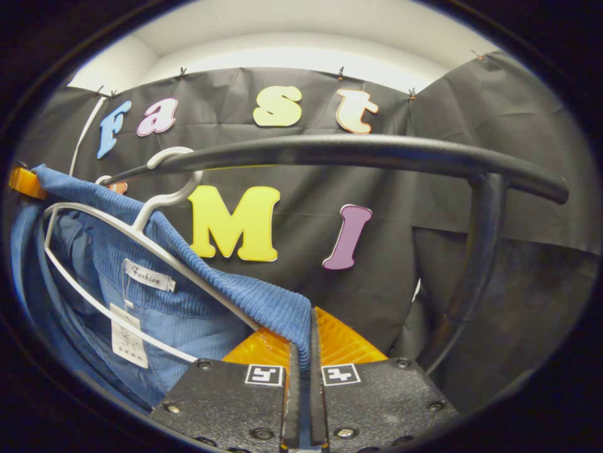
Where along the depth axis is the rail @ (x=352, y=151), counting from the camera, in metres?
0.068 metres
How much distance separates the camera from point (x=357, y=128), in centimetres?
70.4 centimetres
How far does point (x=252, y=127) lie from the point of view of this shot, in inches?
26.2 inches
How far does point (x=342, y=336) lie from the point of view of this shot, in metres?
0.089 metres
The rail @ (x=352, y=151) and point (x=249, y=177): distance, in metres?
0.695 metres
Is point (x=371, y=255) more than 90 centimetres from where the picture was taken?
No
